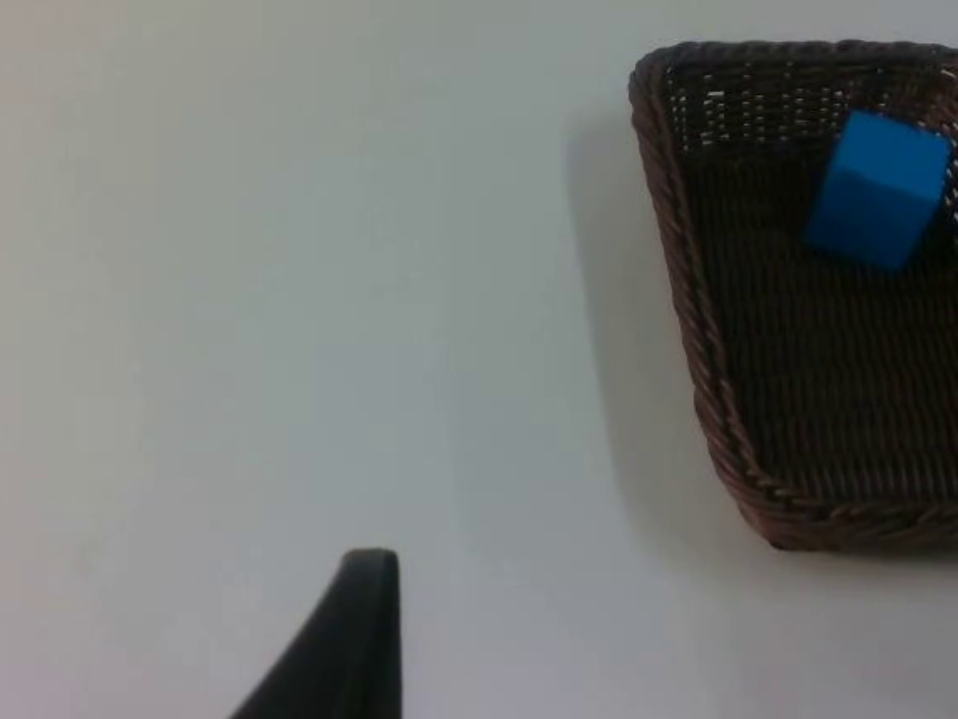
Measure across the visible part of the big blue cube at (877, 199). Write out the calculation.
Physical size ≈ 7.0 cm
Endpoints: (856, 261), (904, 123)
Apparent size = √((904 − 856)² + (261 − 123)²) = 146 px
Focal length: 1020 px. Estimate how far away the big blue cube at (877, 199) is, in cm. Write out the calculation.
Depth = focal length × physical size / apparent size = 1020 × 7.0 / 146 = 48.9 cm
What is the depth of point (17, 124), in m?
0.62
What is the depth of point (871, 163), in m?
0.49
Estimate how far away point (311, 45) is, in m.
0.67
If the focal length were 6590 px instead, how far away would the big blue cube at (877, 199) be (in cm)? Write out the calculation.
Depth = focal length × physical size / apparent size = 6590 × 7.0 / 146 = 316.0 cm
